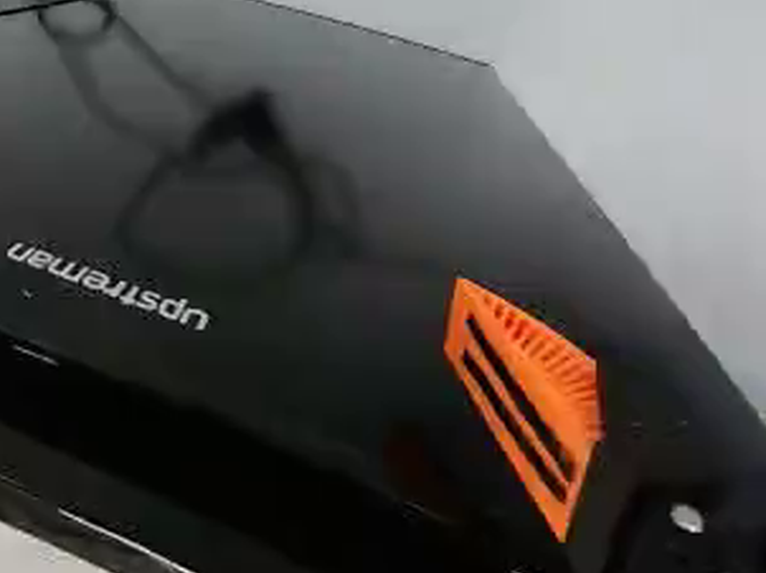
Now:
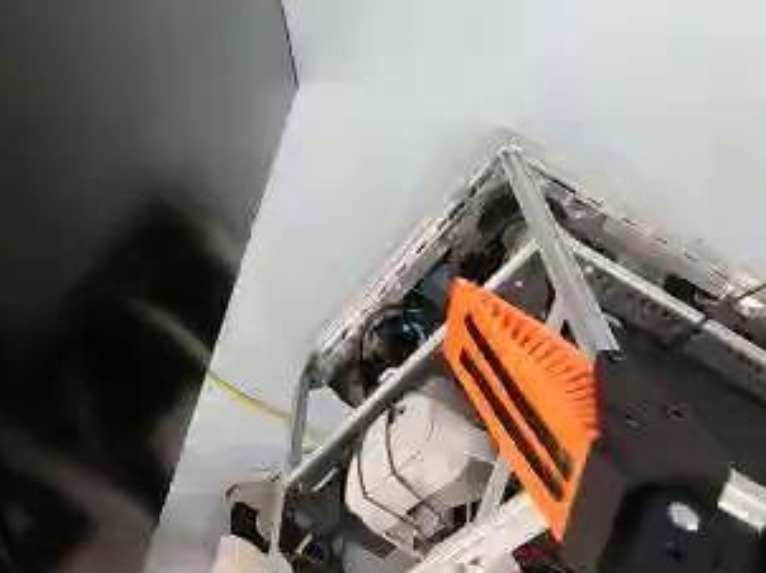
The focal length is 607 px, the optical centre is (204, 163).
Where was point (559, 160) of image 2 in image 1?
hidden
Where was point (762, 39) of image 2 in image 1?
[720, 178]
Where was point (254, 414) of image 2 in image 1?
out of view
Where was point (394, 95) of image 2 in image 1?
hidden
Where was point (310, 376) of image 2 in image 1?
hidden
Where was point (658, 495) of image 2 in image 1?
on the gripper
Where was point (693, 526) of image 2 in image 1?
on the gripper
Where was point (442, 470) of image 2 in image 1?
out of view
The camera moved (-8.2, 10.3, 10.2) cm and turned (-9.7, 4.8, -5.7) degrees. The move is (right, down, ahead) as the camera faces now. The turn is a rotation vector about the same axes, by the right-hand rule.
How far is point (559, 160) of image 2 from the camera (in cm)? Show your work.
Same point in image 1: hidden, so can't triangulate
Depth by eye ≈ 88.0 cm
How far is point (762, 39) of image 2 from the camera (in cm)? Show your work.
Same point in image 1: (720, 178)
Lens distortion: too large to triangulate
Depth by eye ≈ 75.6 cm
